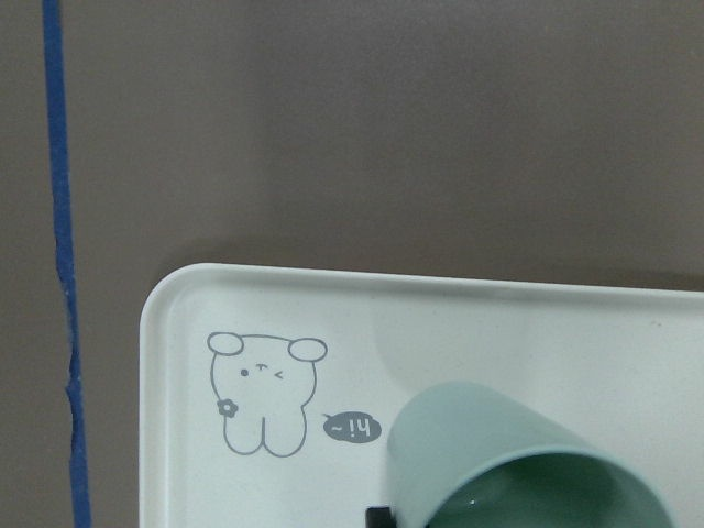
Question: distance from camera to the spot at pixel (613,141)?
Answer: Maybe 232 mm.

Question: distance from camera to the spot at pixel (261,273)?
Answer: Maybe 245 mm.

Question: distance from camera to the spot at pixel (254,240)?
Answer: Maybe 251 mm.

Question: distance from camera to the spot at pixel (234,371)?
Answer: Maybe 254 mm.

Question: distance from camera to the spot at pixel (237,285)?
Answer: Maybe 249 mm.

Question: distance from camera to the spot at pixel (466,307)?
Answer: Maybe 242 mm.

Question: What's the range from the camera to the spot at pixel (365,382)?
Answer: It's about 249 mm away.

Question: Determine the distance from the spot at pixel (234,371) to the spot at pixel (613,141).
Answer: About 211 mm.

